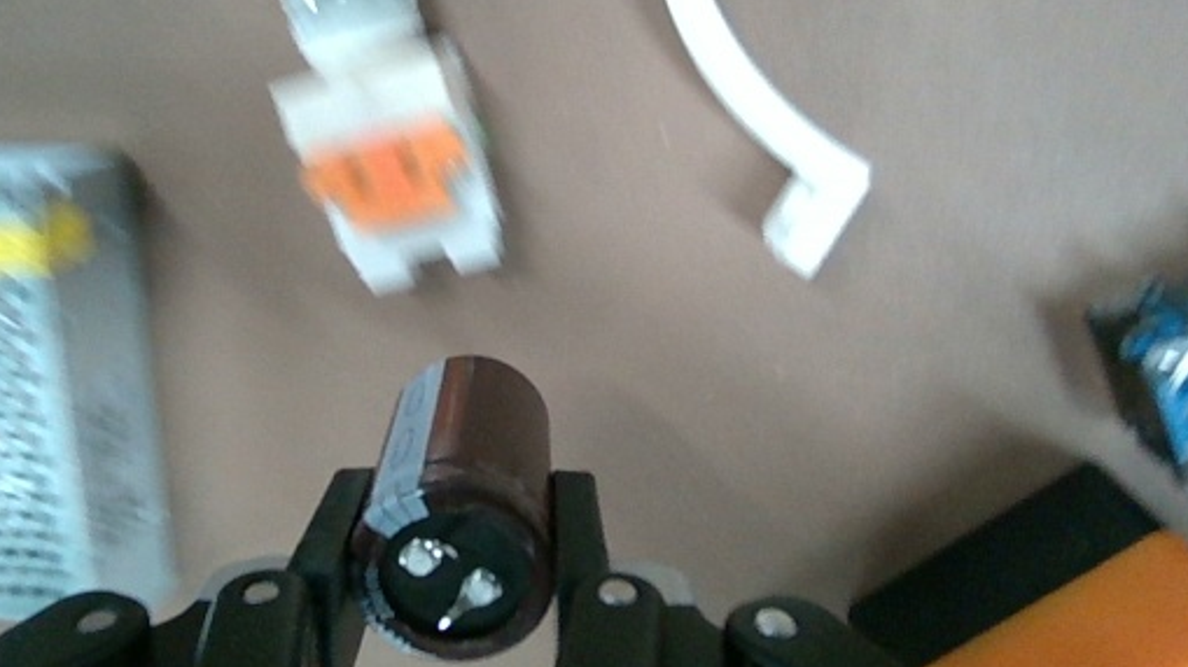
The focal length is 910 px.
The breadth of the capacitor at pixel (x=451, y=544) is about 28 mm.
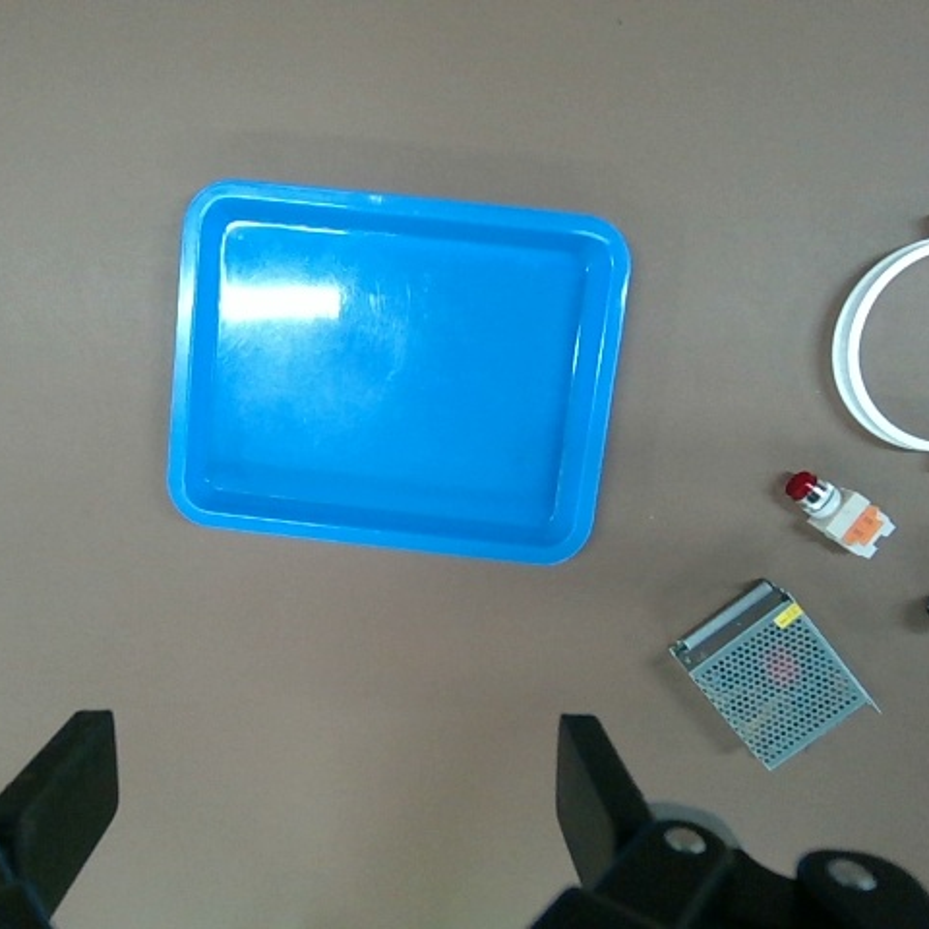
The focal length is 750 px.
The breadth of the blue tray at pixel (x=397, y=362) is about 333 mm.
